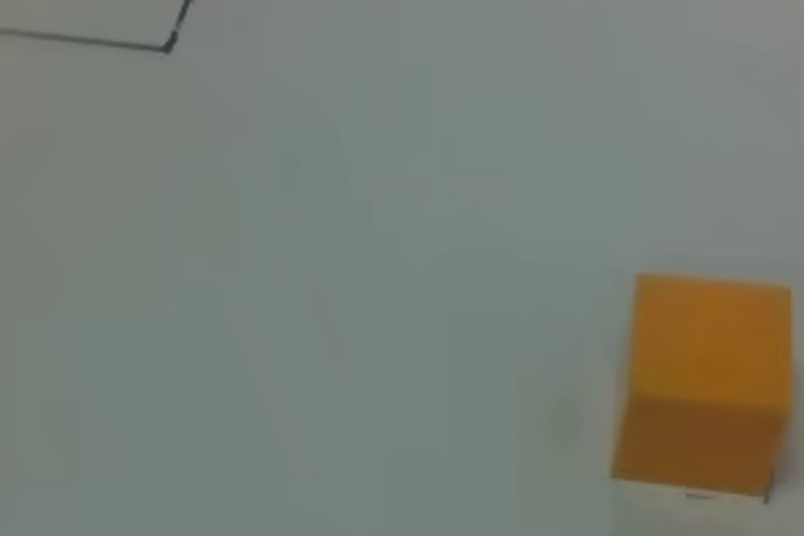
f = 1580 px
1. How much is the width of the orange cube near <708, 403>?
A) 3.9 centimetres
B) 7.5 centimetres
A)
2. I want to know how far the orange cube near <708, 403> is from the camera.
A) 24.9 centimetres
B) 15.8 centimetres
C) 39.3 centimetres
C)
